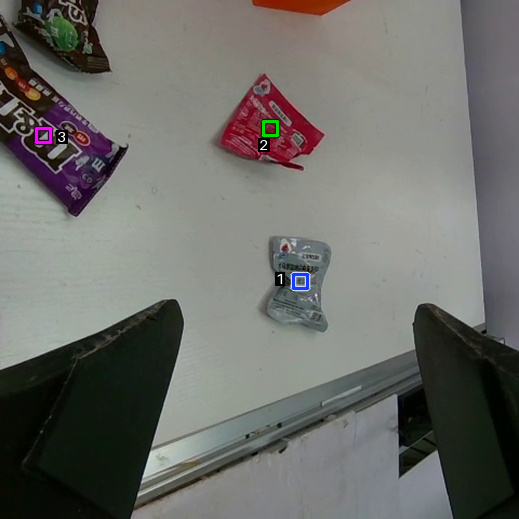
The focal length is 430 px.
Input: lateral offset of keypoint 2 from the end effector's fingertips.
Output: left 1.5 inches
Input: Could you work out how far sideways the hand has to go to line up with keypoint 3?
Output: left 6.5 inches
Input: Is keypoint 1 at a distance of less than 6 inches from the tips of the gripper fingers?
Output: no
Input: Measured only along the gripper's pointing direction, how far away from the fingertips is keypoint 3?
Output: roughly 5.8 inches
